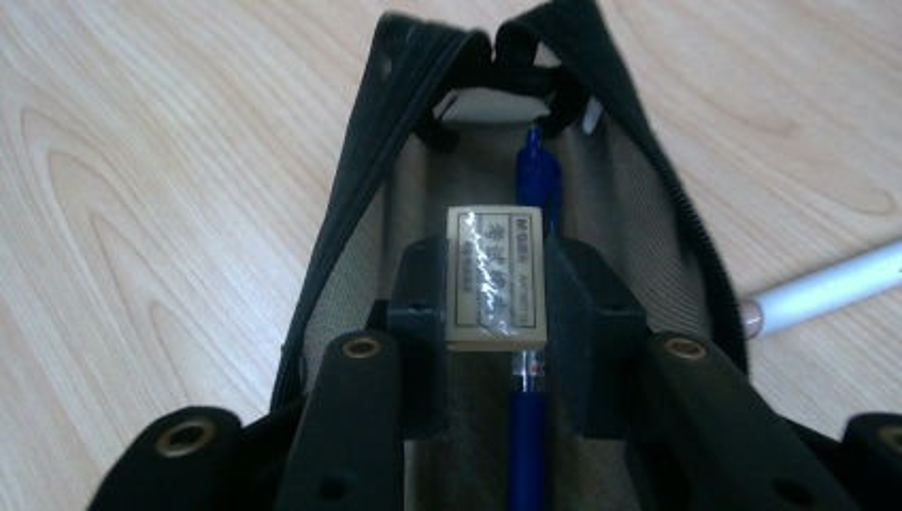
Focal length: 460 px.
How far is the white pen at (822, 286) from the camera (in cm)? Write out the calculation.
Physical size ~ 1.3 cm
Edge pixels: (816, 270), (832, 310)
Size in pixels = sqrt((832 - 816)**2 + (310 - 270)**2) = 43 px
Depth = focal length * physical size / size in pixels = 460 * 1.3 / 43 = 13.9 cm
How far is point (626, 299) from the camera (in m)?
0.077
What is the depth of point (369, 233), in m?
0.169
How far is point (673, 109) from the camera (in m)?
0.178
